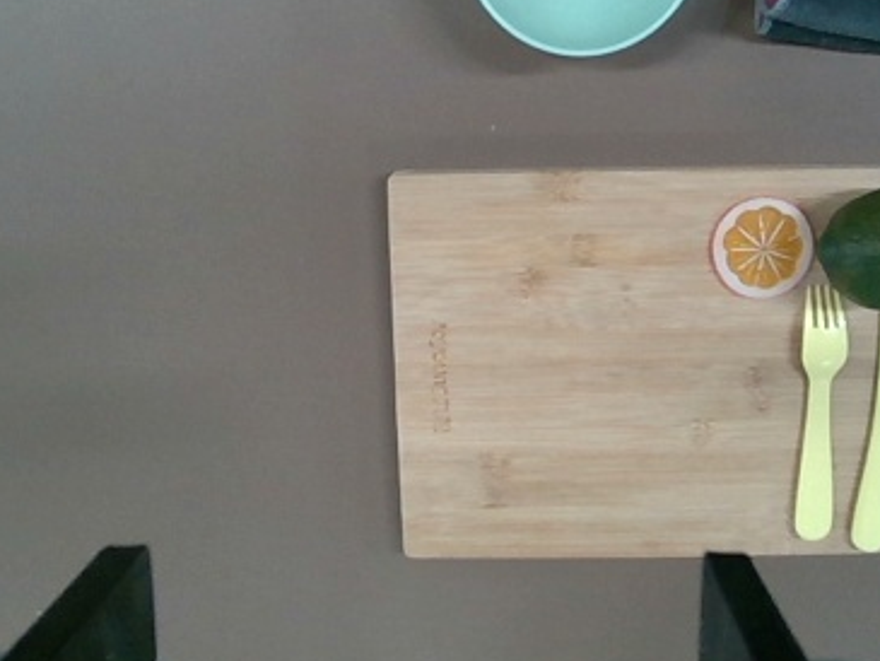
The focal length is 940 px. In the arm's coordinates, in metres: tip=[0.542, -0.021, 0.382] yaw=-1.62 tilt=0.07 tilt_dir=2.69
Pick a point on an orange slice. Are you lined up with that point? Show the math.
Orange slice: at (763, 242)
Spot straight below the gripper: (490, 221)
Gap right in the image: about 0.153 m
Gap up in the image: about -0.012 m
Image right, in the arm's axes = (cos(yaw), sin(yaw)) = (cos(-1.62), sin(-1.62)) = (-0.049, -0.999)
Image up, in the arm's axes = (-sin(yaw), cos(yaw)) = (0.999, -0.049)
Move = gap right * image right + gap up * image up = 0.153 * (-0.049, -0.999) + (-0.012) * (0.999, -0.049) = (-0.019, -0.152) m
Target = tip + move = (0.542, -0.021) + (-0.019, -0.152) = (0.523, -0.173) m
Length of the move = sqrt((-0.019)^2 + (-0.152)^2) = 0.153 m
Lined up (within 0.02 m)? 0.153 >= 0.02, so no
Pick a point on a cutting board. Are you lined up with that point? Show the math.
Cutting board: at (601, 406)
Spot straight below the gripper: (490, 221)
Gap right in the image: about 0.065 m
Gap up in the image: about -0.111 m
Image right, in the arm's axes = (cos(yaw), sin(yaw)) = (cos(-1.62), sin(-1.62)) = (-0.049, -0.999)
Image up, in the arm's axes = (-sin(yaw), cos(yaw)) = (0.999, -0.049)
Move = gap right * image right + gap up * image up = 0.065 * (-0.049, -0.999) + (-0.111) * (0.999, -0.049) = (-0.114, -0.059) m
Target = tip + move = (0.542, -0.021) + (-0.114, -0.059) = (0.428, -0.080) m
Length of the move = sqrt((-0.114)^2 + (-0.059)^2) = 0.128 m
Lined up (within 0.02 m)? 0.128 >= 0.02, so no
